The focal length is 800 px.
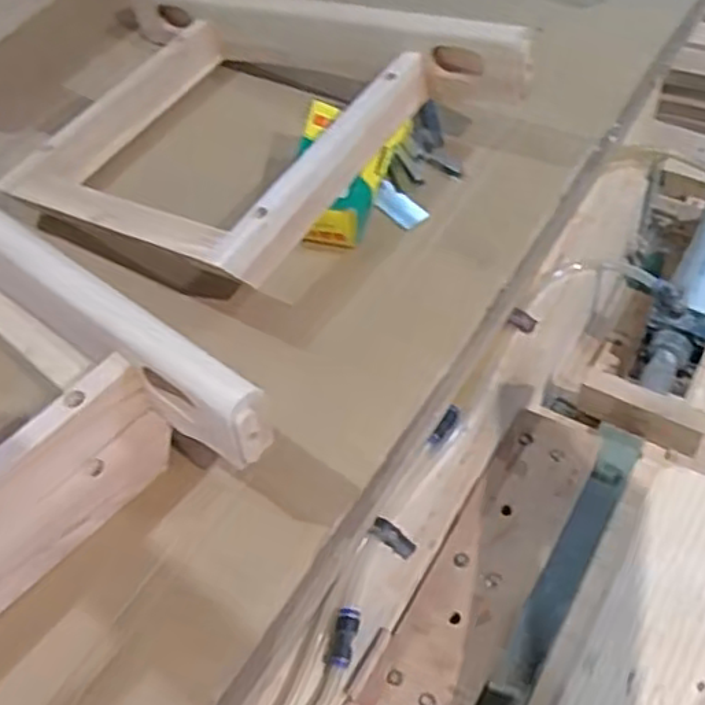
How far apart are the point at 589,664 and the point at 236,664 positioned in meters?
0.286

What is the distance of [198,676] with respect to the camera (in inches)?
19.81

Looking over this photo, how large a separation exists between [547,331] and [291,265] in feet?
0.803

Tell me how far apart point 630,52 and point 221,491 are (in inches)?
24.48

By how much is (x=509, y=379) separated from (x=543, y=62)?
360 millimetres

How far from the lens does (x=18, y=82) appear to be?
38.56 inches

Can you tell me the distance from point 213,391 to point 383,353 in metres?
0.208

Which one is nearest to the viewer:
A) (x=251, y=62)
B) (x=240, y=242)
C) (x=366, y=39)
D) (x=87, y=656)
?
(x=87, y=656)

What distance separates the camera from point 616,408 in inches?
27.72

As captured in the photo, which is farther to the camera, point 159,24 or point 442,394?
point 159,24

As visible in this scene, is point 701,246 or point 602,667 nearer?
point 602,667

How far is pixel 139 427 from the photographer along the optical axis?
1.883 ft

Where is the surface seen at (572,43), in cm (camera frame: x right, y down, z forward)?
(23.8, -33.4, 84.8)

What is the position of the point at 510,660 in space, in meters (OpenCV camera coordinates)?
(0.124, 0.242, 0.614)

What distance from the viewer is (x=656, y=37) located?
841mm

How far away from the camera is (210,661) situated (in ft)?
1.668

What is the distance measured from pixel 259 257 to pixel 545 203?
0.872 ft

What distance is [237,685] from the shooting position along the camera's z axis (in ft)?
1.657

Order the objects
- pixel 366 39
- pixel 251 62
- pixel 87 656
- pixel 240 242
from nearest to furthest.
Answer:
pixel 87 656, pixel 240 242, pixel 366 39, pixel 251 62

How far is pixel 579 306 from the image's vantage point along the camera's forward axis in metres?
0.786

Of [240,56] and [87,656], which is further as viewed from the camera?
[240,56]

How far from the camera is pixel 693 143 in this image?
3.134ft

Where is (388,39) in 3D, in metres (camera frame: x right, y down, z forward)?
(0.035, -0.294, 0.750)
